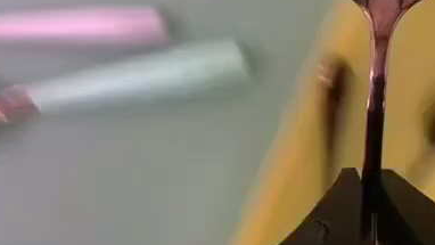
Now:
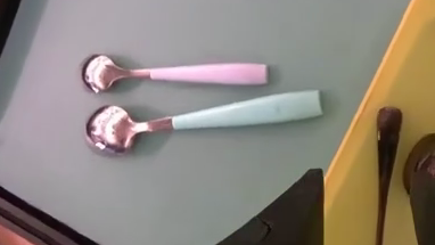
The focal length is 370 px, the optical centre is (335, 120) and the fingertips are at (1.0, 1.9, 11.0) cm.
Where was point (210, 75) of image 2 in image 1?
[75, 28]
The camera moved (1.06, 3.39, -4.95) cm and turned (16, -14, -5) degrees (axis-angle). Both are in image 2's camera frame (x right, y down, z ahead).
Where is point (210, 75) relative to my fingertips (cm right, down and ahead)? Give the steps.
Match in image 1: (75, 28)
Lens distortion: small
With the camera's turn undone = (75, 28) rotated by (-16, 14, 5) degrees = (201, 123)
Shift in y = 123 - 75 = 48 px
Pixels from centre = 123 - 120 = 3 px
Depth = (focal length * move down - pixels from centre * move ahead) / shift = (370 * 3.39 - 3 * (-4.95)) / 48 = (1254.3 - (-14.85)) / 48 = 1269.15 / 48 = 26.4 cm
Right of the camera = (x - centre x) * depth / focal length = (210 - 335) * 26.4 / 370 = -8.9 cm
Down from the camera = (y - centre y) * depth / focal length = (75 - 120) * 26.4 / 370 = -3.2 cm
From the fingertips = (right, down, depth) - fingertips = (-8.9, -3.2, 26.4) - (1.0, 1.9, 11.0) = (-9.9, -5.1, 15.4) cm
Between the fingers? no
